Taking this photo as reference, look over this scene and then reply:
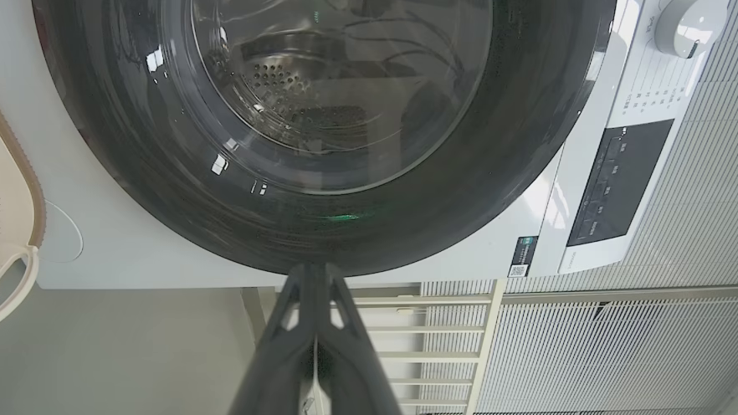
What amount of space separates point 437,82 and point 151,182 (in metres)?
0.304

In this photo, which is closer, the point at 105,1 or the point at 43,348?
the point at 105,1

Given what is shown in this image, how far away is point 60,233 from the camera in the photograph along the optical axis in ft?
1.531

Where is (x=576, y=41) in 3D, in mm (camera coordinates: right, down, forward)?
(164, -132, 343)

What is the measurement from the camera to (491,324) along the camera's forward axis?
1796 mm

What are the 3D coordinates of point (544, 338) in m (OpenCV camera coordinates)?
(0.776, 0.584, 1.923)

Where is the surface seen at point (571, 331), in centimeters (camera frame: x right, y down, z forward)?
(87.8, 54.4, 189.8)

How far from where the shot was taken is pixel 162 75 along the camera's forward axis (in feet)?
1.230

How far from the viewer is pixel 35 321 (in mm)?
544

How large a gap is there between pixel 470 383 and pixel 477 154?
172.2cm

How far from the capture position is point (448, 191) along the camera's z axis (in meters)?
0.434

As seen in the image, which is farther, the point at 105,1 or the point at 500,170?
the point at 500,170

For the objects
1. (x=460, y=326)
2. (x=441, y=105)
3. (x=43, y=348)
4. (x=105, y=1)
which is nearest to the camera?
(x=105, y=1)

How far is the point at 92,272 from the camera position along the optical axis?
503 millimetres

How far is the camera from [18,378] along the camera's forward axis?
1.656 feet

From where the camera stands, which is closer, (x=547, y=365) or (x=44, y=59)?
(x=44, y=59)

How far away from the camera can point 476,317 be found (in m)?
1.814

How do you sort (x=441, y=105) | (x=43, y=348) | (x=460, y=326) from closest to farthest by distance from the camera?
(x=441, y=105) < (x=43, y=348) < (x=460, y=326)

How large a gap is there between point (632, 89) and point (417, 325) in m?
1.527

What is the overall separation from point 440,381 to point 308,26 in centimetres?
184.2

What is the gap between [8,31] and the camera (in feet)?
1.100

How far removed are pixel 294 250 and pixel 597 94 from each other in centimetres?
34.2

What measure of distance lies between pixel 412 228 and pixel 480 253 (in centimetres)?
12.4
